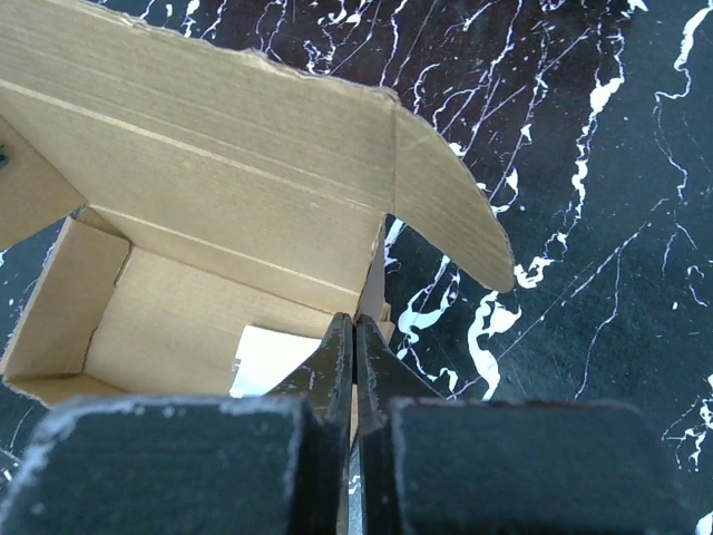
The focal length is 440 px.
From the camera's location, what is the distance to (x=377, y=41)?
300 mm

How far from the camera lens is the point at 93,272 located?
25.8 centimetres

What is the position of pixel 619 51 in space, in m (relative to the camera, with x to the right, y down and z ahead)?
(0.165, -0.140, 0.274)

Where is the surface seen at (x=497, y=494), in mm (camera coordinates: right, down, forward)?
(9, 15, 30)

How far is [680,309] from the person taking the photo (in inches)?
9.30

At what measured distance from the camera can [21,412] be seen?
27.6 cm

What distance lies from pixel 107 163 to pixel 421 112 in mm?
189

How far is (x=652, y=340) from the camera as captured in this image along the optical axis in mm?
235

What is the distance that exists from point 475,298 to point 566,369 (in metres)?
0.06

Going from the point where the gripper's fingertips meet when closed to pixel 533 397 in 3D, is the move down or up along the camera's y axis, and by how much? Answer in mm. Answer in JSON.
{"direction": "down", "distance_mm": 49}

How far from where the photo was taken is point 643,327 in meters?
0.24

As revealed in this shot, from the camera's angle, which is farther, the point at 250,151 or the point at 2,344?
the point at 2,344

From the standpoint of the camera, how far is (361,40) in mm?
302

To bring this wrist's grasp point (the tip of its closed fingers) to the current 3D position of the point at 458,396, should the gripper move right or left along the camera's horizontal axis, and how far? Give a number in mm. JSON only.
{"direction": "right", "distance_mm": 56}

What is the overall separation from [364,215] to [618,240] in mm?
182

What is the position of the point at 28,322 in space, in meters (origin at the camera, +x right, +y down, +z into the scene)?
(-0.178, 0.027, 0.231)

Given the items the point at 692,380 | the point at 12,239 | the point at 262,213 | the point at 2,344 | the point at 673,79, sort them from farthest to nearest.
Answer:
the point at 2,344 → the point at 673,79 → the point at 692,380 → the point at 12,239 → the point at 262,213

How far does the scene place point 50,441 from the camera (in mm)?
32

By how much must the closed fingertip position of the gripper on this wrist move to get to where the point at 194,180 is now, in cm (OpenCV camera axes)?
(-6.1, -5.4, 1.4)

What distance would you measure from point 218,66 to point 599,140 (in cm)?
24.2

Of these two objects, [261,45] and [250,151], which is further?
[261,45]

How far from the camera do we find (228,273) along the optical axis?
26.3 centimetres

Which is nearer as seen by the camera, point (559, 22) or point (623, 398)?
point (623, 398)

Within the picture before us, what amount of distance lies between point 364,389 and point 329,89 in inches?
2.60

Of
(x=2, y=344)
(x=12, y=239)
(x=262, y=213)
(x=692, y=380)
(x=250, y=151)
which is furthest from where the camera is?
(x=2, y=344)

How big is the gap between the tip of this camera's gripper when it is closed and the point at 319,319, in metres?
0.12

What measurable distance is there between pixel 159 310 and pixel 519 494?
277 mm
